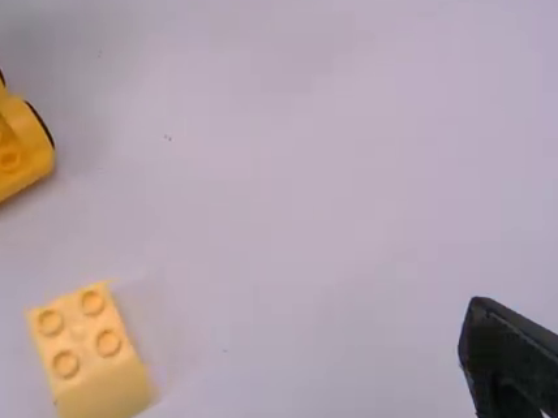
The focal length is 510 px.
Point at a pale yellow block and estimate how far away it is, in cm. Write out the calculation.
Location: (99, 383)
Endpoints: (49, 380), (131, 344)
Apparent span = √((131 − 49)² + (380 − 344)²) = 90 px
Physical span ≈ 3.0 cm
Depth = focal length × physical span / apparent span = 510 × 3.0 / 90 = 17.0 cm
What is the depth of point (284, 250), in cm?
23.3
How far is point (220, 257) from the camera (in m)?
0.23
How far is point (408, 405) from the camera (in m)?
0.20
